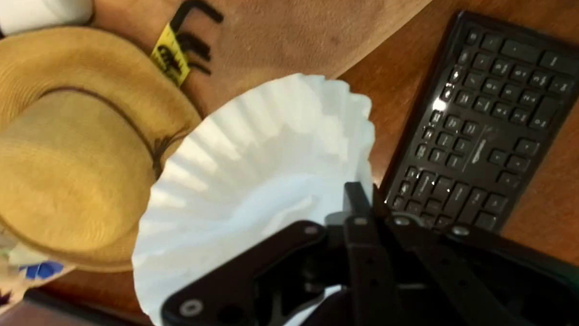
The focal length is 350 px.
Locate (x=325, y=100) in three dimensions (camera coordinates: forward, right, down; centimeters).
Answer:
(19.1, 2.0, -3.4)

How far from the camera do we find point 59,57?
41.6 centimetres

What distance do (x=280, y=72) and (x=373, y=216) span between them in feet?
0.99

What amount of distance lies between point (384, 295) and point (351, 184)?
82mm

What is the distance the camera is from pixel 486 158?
0.37m

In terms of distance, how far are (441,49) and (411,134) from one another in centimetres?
8.9

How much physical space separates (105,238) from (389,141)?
34.1 centimetres

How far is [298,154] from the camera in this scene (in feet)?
0.64

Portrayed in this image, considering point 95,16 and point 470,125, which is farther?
point 95,16

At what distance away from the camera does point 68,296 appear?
1.995 ft

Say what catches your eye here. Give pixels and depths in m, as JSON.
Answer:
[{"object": "keyboard", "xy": [490, 125], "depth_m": 0.360}]

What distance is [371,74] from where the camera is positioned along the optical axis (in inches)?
15.35

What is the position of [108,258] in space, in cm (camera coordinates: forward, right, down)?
(48.6, -24.7, 13.0)

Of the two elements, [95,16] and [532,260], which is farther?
[95,16]

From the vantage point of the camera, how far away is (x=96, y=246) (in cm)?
40.8

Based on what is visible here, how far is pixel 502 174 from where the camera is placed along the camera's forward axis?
1.216 ft

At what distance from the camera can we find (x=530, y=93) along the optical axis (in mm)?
343

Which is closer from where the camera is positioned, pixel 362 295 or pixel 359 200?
pixel 362 295
